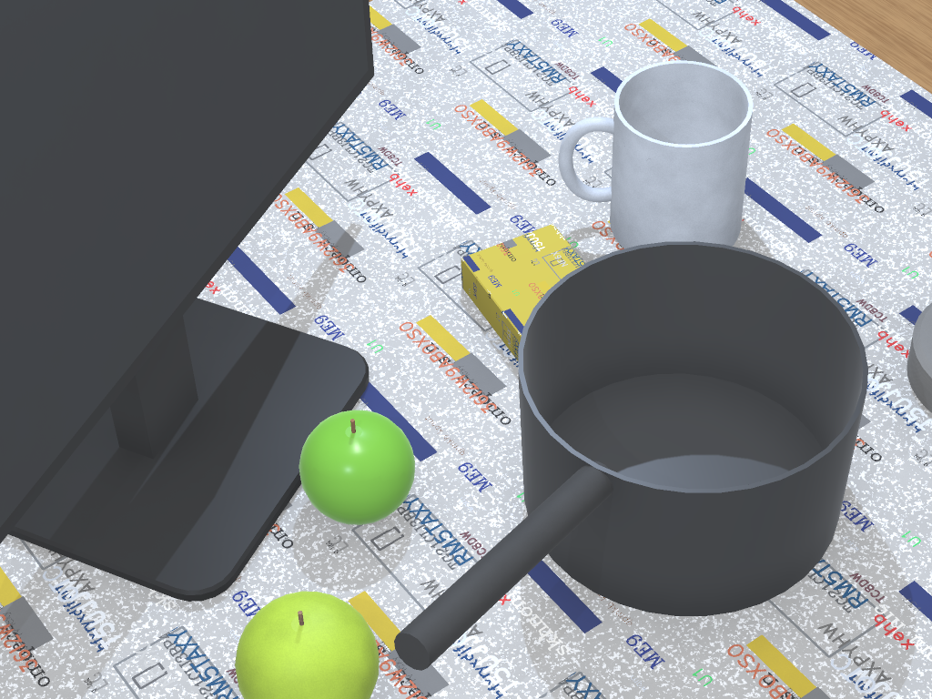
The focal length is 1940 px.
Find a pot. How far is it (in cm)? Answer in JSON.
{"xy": [678, 412], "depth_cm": 123.5}
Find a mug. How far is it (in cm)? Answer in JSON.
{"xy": [670, 174], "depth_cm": 127.6}
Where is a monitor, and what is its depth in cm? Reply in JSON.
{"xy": [127, 248], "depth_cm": 108.3}
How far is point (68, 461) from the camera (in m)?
1.211
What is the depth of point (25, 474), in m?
1.051
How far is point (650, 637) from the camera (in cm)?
111.9
